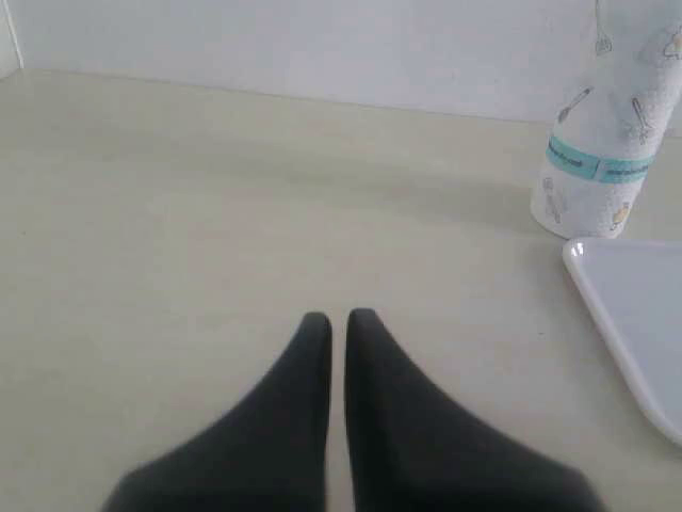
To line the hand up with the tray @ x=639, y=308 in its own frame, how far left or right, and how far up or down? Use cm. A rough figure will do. Move the gripper 21 cm right and 11 cm down.
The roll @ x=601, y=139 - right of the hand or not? yes
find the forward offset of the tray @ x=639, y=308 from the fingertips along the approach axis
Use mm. About 223 mm.
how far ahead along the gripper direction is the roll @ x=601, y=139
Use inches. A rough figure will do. Around 12 in forward.
